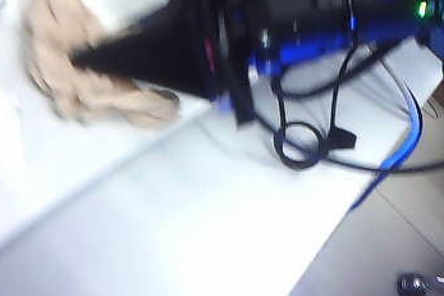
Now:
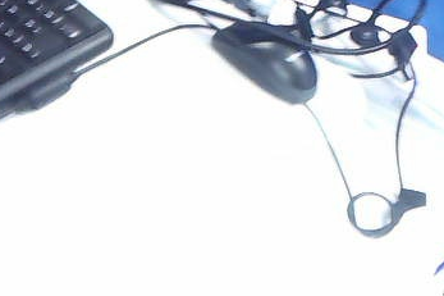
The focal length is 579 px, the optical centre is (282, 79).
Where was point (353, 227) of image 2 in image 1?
[277, 155]
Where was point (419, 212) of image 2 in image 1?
[343, 152]
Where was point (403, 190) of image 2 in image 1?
[335, 128]
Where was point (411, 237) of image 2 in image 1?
[332, 176]
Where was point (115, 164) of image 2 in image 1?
[39, 26]
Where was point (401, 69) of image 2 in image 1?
hidden
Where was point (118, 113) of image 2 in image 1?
out of view
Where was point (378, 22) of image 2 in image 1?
out of view
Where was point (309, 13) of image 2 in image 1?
out of view
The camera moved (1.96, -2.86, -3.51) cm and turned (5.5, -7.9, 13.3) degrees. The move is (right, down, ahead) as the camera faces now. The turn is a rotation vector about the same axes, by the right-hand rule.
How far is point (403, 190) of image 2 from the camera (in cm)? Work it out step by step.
Match in image 1: (335, 128)
Lens distortion: small
Without the rotation = (335, 128) rotated by (-5.5, 7.9, -13.3) degrees = (434, 163)
Disparity in x = 434 - 403 = 31 px
Pixels from centre = 434 - 282 = 152 px
Depth = (focal length × move right - pixels from centre × move ahead) / disparity = (579 × 1.96 - 152 × (-3.51)) / 31 = (1134.84 - (-533.52)) / 31 = 1668.36 / 31 = 53.8 cm
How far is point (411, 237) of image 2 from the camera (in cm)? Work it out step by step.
Match in image 1: (332, 176)
Lens distortion: small
Without the rotation = (332, 176) rotated by (-5.5, 7.9, -13.3) degrees = (444, 213)
Disparity in x = 444 - 411 = 33 px
Pixels from centre = 444 - 282 = 162 px
Depth = (focal length × move right - pixels from centre × move ahead) / disparity = (579 × 1.96 - 162 × (-3.51)) / 33 = (1134.84 - (-568.62)) / 33 = 1703.46 / 33 = 51.6 cm
